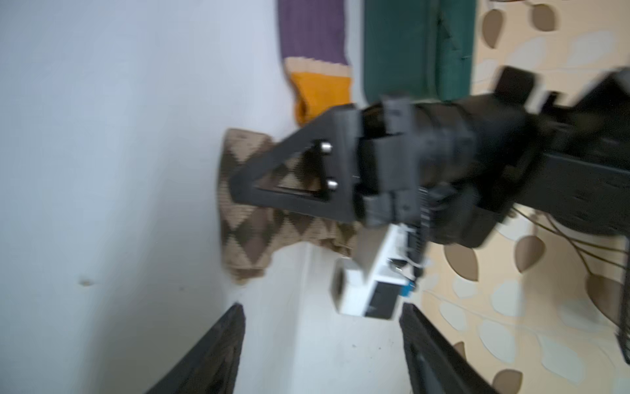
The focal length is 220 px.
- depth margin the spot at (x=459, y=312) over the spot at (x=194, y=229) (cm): 44.1
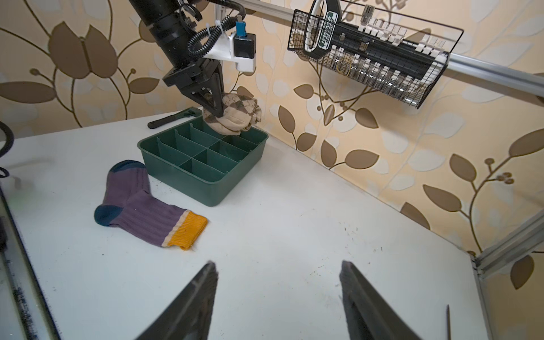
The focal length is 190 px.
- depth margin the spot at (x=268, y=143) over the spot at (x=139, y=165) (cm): 28.3
